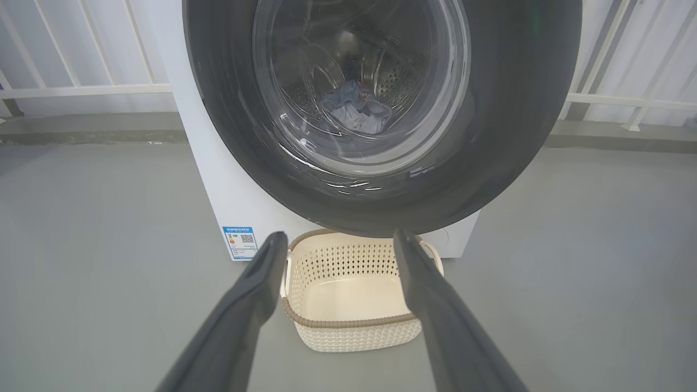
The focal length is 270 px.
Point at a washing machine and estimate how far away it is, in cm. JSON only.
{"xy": [368, 106], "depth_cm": 56.6}
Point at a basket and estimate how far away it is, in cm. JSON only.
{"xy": [342, 297], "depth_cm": 59.8}
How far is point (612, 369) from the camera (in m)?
0.462
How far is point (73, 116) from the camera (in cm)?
123.0
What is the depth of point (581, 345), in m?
0.502
